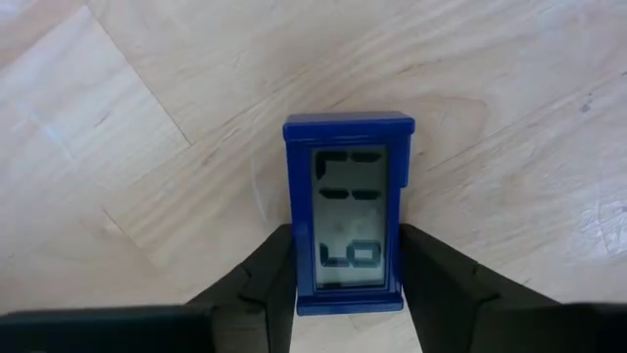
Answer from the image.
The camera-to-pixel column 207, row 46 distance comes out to 7.8 centimeters.
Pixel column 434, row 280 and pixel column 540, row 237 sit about 5.0 centimeters from each other.
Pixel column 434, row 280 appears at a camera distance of 7.5 centimeters.
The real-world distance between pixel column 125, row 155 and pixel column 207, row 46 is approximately 3.7 centimeters.
